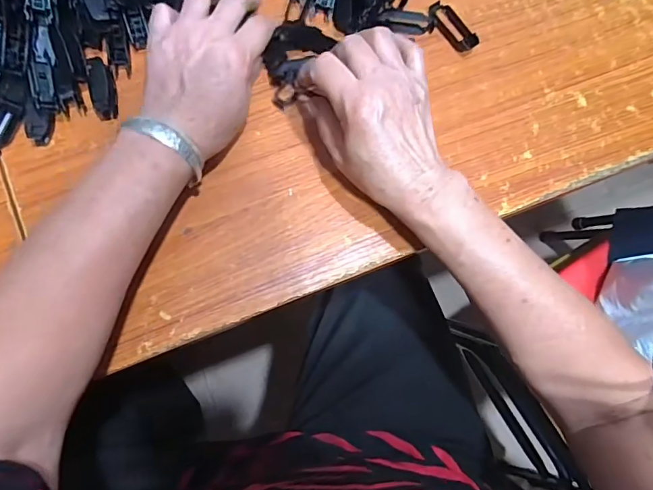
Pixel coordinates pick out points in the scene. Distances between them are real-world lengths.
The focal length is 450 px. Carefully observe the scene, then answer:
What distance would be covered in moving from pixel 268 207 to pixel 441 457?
10.95 inches

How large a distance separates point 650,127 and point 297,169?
32.5 centimetres

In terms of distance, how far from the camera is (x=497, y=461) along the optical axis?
0.894 meters

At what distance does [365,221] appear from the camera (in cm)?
38.4

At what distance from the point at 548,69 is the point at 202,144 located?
1.057ft

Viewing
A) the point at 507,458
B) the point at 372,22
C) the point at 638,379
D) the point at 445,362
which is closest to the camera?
the point at 638,379

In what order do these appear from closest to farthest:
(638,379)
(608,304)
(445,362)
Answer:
(638,379) < (445,362) < (608,304)

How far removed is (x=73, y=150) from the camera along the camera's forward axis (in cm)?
37.6

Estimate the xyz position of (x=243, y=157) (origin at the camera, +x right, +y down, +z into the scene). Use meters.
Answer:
(-0.072, -0.074, 0.387)

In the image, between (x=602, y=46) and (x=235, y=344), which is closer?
(x=602, y=46)

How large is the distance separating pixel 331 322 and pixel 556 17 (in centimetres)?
37.0

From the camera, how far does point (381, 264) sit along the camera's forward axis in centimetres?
37.9

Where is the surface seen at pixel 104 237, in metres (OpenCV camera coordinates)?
(-0.141, -0.004, 0.284)

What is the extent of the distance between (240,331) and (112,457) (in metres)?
0.479

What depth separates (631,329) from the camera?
506mm

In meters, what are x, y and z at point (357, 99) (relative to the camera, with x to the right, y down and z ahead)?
(0.020, -0.096, 0.303)

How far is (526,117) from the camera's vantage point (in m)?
0.414

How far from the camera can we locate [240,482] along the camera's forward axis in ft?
1.155

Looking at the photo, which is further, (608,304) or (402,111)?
(608,304)

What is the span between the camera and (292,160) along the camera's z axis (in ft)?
1.277

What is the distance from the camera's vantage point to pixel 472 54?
0.424 metres

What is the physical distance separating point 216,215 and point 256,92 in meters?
0.116

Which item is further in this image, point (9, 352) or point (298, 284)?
point (298, 284)
